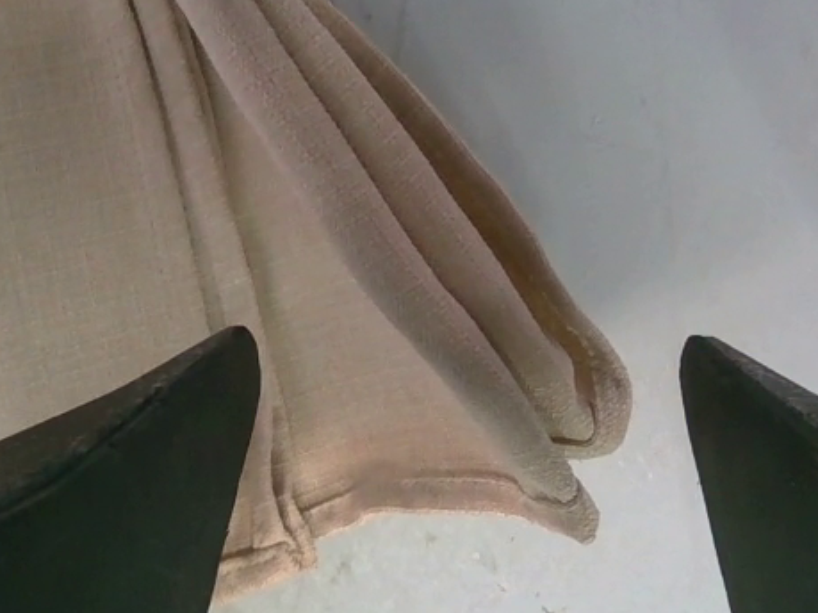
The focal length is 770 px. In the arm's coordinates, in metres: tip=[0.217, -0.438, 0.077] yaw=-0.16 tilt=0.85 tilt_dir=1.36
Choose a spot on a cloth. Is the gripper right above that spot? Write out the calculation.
Cloth: pixel (188, 170)
Going straight down, the gripper lands at: (458, 336)
Offset right in the picture ≈ -0.073 m
Offset up in the picture ≈ 0.043 m
Picture right, in the arm's axes = (cos(yaw), sin(yaw)) = (cos(-0.16), sin(-0.16)) = (0.987, -0.159)
Picture up, in the arm's axes = (-sin(yaw), cos(yaw)) = (0.159, 0.987)
Move = offset right × picture right + offset up × picture up = -0.073 × (0.987, -0.159) + 0.043 × (0.159, 0.987) = (-0.065, 0.054) m
Goal = tip + move = (0.217, -0.438) + (-0.065, 0.054) = (0.152, -0.384) m
Distance to move = √((-0.065)² + 0.054²) = 0.085 m
Lined up (within 0.02 m)? 0.085 ≥ 0.02, so no
